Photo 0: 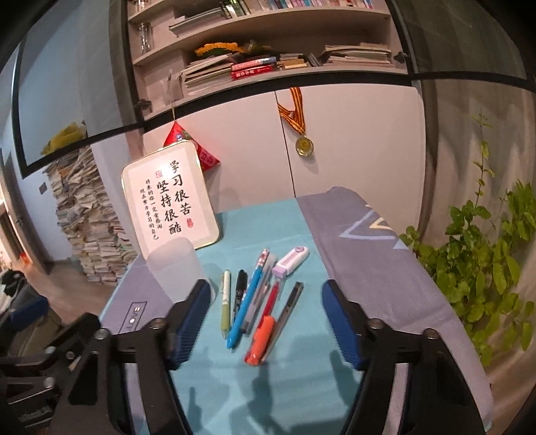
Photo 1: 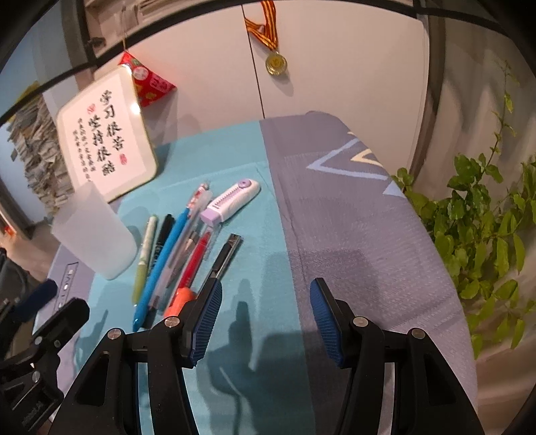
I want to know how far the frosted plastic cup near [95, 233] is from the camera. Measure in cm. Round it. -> Approximately 15 cm
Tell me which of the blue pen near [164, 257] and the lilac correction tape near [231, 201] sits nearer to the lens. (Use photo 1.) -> The blue pen
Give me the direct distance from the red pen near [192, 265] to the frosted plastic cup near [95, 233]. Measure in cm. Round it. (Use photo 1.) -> Approximately 11 cm
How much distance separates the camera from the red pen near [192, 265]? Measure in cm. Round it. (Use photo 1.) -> Approximately 18 cm
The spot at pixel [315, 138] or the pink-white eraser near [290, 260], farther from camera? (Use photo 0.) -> The spot at pixel [315, 138]
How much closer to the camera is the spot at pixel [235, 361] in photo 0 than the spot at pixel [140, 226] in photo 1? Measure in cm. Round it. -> 4 cm
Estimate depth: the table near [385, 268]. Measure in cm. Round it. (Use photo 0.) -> Approximately 27 cm
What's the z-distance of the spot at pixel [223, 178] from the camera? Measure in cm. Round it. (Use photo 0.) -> Approximately 71 cm
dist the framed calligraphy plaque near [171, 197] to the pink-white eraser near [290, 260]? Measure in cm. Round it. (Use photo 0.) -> Approximately 29 cm
